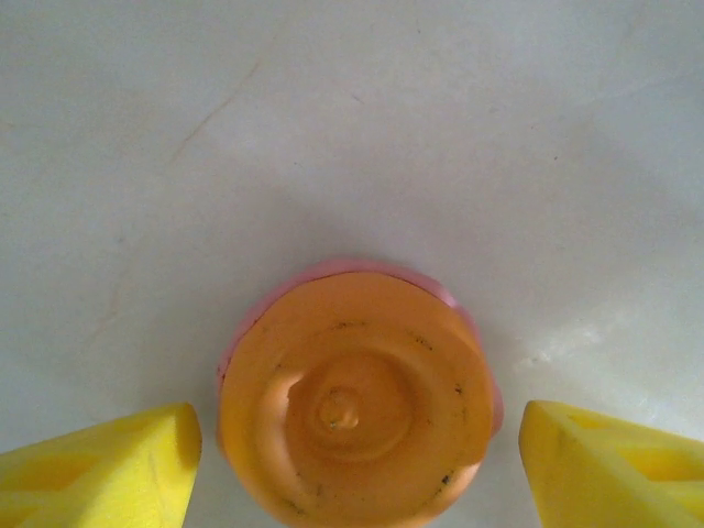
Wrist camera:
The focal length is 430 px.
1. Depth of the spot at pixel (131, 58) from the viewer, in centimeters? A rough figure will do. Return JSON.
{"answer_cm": 9}
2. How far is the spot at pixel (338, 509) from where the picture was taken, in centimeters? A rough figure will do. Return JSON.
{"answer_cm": 8}
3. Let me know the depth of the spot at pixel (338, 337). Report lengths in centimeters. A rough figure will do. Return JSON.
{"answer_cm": 8}
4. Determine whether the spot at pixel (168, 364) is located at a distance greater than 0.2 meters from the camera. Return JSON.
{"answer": false}
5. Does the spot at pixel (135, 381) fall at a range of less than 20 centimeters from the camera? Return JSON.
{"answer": true}
